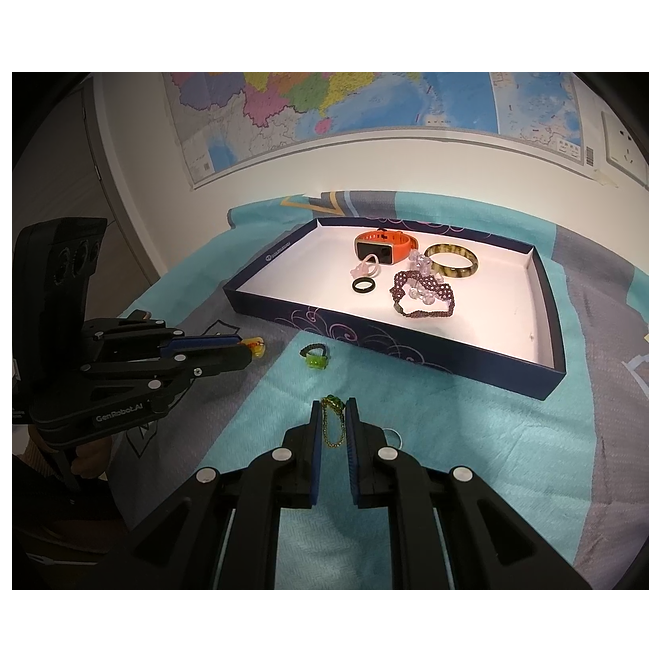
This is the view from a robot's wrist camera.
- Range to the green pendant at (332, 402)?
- 131 mm.
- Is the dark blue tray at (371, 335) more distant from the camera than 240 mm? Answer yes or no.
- No.
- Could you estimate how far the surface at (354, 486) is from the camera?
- 71 mm.
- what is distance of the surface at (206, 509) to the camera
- 51 mm.
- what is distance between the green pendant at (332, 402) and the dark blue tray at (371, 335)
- 56 mm.
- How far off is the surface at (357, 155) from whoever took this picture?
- 305 mm.
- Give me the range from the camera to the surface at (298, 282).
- 256 mm.
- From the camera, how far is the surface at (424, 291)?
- 194 mm.
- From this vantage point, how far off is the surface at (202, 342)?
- 146 mm.
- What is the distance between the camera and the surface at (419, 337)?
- 140 mm.
